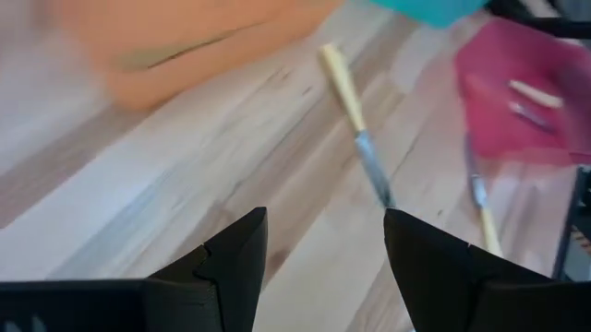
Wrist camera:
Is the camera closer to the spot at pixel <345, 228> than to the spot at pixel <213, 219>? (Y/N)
N.
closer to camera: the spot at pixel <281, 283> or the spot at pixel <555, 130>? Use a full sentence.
Looking at the spot at pixel <281, 283> and the spot at pixel <555, 130>, what sits nearer the lens is the spot at pixel <281, 283>.
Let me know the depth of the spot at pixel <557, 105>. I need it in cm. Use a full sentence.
The spot at pixel <557, 105> has a depth from the camera of 50.1 centimeters.
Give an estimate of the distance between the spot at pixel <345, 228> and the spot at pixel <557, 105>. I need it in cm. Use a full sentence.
As the crow flies, the spot at pixel <345, 228> to the spot at pixel <557, 105> is 46.9 centimeters.
